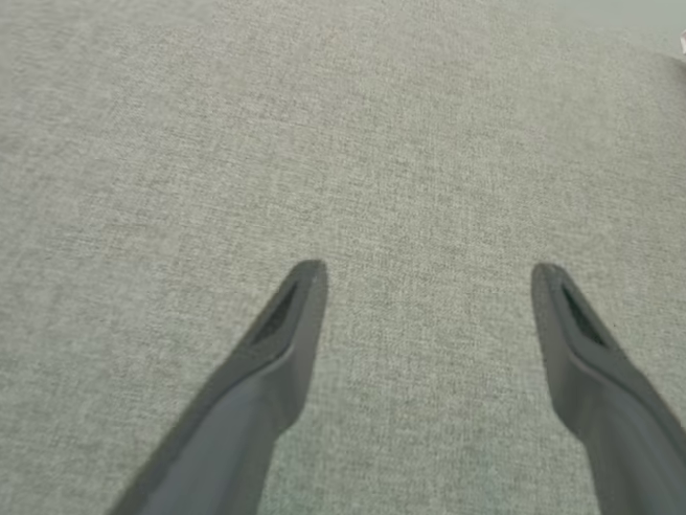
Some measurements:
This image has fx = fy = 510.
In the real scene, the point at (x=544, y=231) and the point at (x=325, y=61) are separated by 13 centimeters, point to point.
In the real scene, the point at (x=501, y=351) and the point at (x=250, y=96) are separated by 14 centimeters, point to point.
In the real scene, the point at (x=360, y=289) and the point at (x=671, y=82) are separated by 26 centimeters, point to point.
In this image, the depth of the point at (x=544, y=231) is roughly 19 centimeters.
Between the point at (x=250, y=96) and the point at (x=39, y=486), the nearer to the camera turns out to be the point at (x=39, y=486).
